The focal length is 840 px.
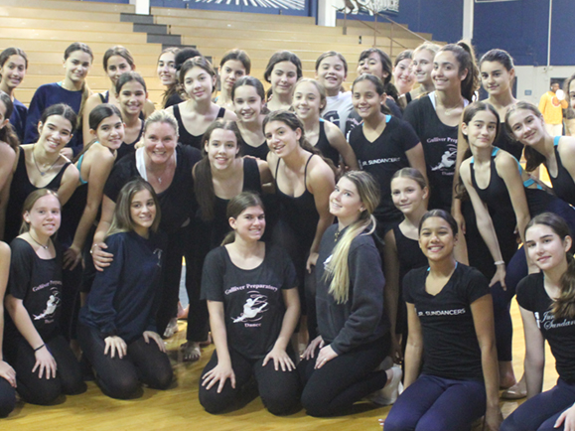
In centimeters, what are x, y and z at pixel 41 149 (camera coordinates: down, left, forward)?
(-32, 118, 406)

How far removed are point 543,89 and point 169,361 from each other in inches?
745

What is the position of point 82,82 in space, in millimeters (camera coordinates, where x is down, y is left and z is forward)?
(-770, 1187, 4917)

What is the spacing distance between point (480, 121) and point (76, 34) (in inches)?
491

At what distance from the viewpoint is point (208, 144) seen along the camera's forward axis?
159 inches

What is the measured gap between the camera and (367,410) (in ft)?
12.4

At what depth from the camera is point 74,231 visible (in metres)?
4.31

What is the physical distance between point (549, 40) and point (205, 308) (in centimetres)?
1853

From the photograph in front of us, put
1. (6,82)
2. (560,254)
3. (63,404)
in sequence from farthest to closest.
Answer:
(6,82)
(63,404)
(560,254)

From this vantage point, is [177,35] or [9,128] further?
[177,35]

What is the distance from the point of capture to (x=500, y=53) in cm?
410

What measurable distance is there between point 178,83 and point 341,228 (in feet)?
5.90

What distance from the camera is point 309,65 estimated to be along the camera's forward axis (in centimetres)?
1718

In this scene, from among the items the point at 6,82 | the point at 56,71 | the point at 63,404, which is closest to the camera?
the point at 63,404

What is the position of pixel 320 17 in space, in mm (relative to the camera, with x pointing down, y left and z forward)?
(-4636, -767, 19746)

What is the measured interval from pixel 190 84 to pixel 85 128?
745 mm

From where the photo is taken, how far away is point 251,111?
4.22 meters

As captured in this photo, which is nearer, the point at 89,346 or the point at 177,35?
the point at 89,346

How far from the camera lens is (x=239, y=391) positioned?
3796mm

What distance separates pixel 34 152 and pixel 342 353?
177 centimetres

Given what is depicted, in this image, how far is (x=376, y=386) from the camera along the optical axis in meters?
3.80

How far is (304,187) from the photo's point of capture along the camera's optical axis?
4.05 m
